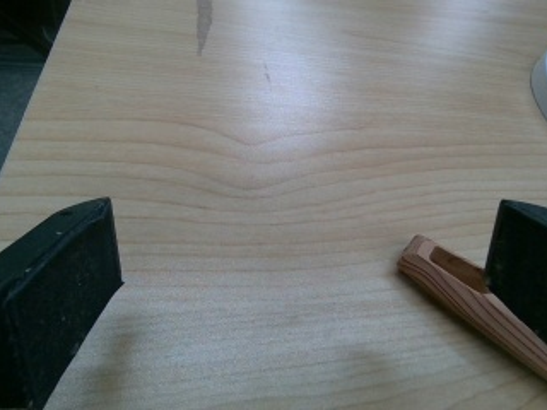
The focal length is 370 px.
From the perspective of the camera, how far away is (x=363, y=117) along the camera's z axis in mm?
186

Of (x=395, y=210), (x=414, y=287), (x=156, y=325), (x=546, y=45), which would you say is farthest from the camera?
(x=546, y=45)

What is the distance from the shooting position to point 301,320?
0.116m

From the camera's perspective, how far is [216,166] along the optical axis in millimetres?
149

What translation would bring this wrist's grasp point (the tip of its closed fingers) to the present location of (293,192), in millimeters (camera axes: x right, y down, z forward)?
(1, -7, 36)

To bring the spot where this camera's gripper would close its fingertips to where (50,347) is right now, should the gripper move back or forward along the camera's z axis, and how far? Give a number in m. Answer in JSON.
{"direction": "back", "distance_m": 0.050}

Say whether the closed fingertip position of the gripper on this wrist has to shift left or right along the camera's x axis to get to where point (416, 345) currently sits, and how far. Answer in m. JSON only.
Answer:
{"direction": "right", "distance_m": 0.038}

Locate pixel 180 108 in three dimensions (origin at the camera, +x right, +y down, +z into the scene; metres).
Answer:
(-0.042, -0.044, 0.166)

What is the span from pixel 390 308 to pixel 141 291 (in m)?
0.081

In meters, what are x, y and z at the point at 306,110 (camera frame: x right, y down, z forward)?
(0.016, -0.046, 0.181)

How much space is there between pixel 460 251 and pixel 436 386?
5.4cm

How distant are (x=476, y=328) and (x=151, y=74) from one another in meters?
0.172

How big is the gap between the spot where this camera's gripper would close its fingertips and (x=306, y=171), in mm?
47

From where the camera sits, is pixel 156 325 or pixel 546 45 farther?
pixel 546 45

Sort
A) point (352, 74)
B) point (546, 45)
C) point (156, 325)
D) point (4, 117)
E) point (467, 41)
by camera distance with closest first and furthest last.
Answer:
1. point (156, 325)
2. point (352, 74)
3. point (467, 41)
4. point (546, 45)
5. point (4, 117)

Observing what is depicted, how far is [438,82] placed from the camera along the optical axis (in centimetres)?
21.8

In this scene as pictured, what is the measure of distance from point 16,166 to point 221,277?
0.087m

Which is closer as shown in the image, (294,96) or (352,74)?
(294,96)

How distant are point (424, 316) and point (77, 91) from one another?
0.167m

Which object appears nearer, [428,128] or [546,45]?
[428,128]

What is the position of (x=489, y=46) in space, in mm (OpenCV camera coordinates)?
(150, -110, 260)

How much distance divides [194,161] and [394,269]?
0.284 feet

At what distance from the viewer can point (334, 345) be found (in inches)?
4.46

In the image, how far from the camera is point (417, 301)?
0.127m

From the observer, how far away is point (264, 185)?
14.7 centimetres

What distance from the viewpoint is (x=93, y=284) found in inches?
2.99

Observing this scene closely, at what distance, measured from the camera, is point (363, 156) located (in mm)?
168
